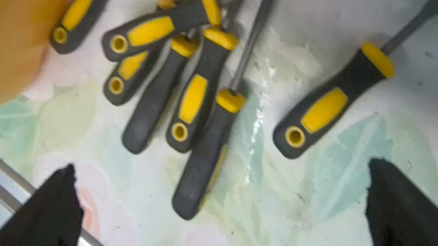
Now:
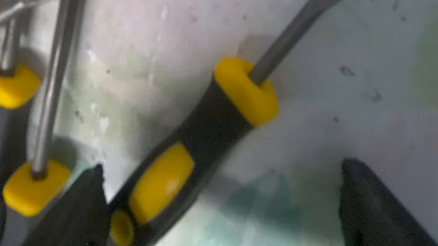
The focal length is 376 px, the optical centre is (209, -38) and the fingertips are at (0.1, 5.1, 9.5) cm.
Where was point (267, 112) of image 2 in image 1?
[390, 72]
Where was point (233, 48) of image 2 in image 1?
[361, 33]
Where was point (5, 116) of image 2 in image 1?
[223, 54]
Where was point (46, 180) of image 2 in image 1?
[238, 97]
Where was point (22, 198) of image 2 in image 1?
[227, 103]
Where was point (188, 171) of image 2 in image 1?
[343, 102]
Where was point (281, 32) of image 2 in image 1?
[400, 29]
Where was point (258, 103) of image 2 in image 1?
[387, 66]
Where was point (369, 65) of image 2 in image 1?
out of view
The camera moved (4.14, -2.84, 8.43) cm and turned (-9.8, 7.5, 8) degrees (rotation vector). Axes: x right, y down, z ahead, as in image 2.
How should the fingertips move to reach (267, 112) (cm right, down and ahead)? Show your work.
Same point in image 1: (390, 72)
Lens distortion: small
Without the rotation = (390, 72) rotated by (9.8, -7.5, -8) degrees = (337, -19)
Shift in y = -19 - 112 = -131 px
Pixels from centre = -19 - (-38) = 19 px
Depth = (focal length * move down - pixels from centre * move ahead) / shift = (376 * (-2.84) - 19 * 8.43) / (-131) = (-1067.84 - 160.17) / (-131) = -1228.01 / (-131) = 9.4 cm
Right of the camera: about 1.4 cm
Down from the camera: about 3.5 cm
From the fingertips = (right, down, depth) - fingertips = (1.4, 3.5, 9.4) - (0.1, 5.1, 9.5) = (1.3, -1.6, -0.1) cm
Between the fingers? maybe
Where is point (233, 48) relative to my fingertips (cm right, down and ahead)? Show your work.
Same point in image 1: (361, 33)
Lens distortion: small
Without the rotation = (361, 33) rotated by (9.8, -7.5, -8) degrees = (308, -51)
Shift in y = -51 - 48 = -99 px
Pixels from centre = -51 - (-38) = -13 px
Depth = (focal length * move down - pixels from centre * move ahead) / shift = (376 * (-2.84) - (-13) * 8.43) / (-99) = (-1067.84 - (-109.59)) / (-99) = -958.25 / (-99) = 9.7 cm
Right of the camera = (x - centre x) * depth / focal length = (233 - 209) * 9.7 / 376 = 0.6 cm
Down from the camera = (y - centre y) * depth / focal length = (48 - (-38)) * 9.7 / 376 = 2.2 cm
From the fingertips = (right, down, depth) - fingertips = (0.6, 2.2, 9.7) - (0.1, 5.1, 9.5) = (0.5, -2.9, 0.2) cm
Between the fingers? no
